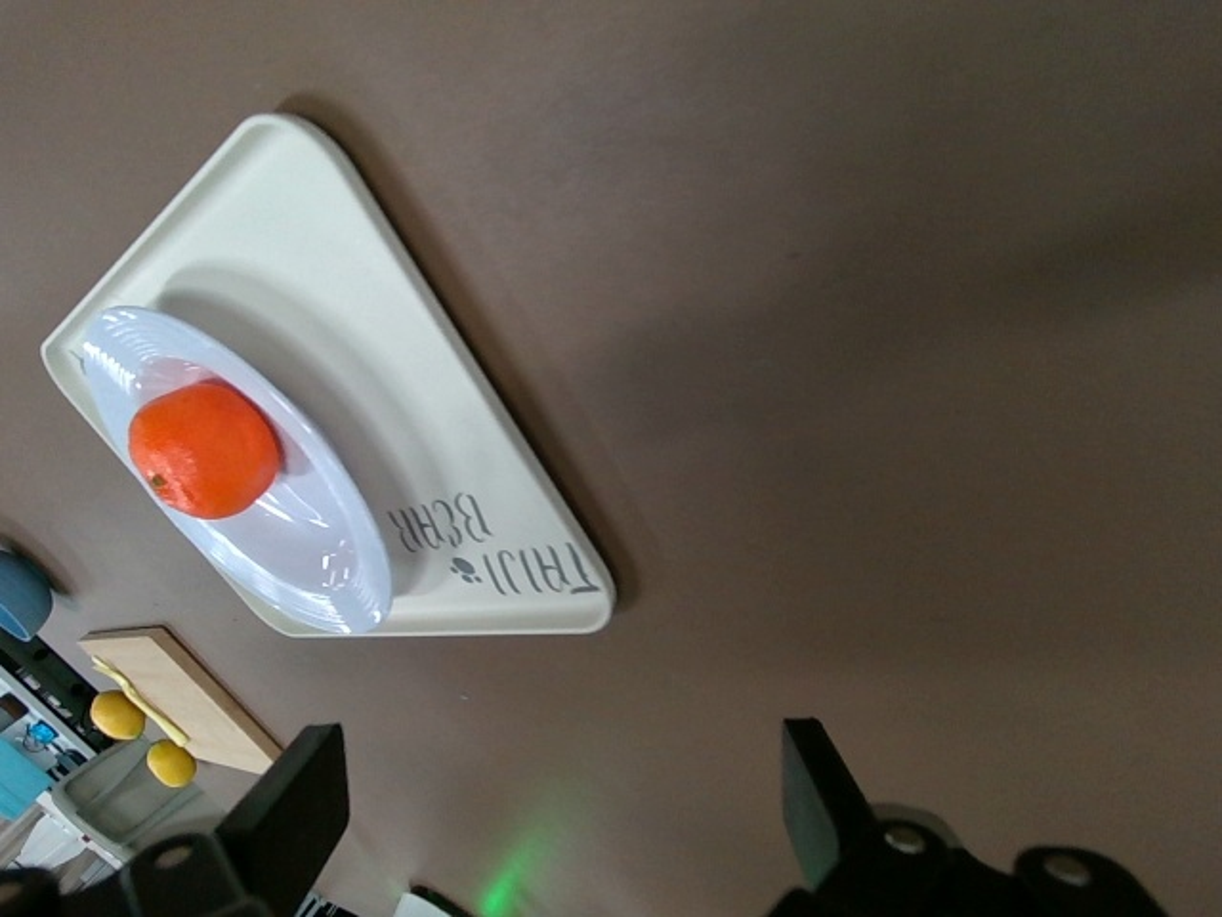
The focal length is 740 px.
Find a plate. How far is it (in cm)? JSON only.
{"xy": [308, 549], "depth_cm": 46.8}
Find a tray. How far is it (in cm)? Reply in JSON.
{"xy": [277, 256], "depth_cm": 33.1}
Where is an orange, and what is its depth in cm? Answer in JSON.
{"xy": [201, 444], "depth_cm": 38.2}
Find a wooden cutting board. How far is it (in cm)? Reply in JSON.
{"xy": [167, 677], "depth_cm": 86.5}
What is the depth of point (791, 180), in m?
0.21
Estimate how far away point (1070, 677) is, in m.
0.26
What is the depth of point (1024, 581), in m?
0.25
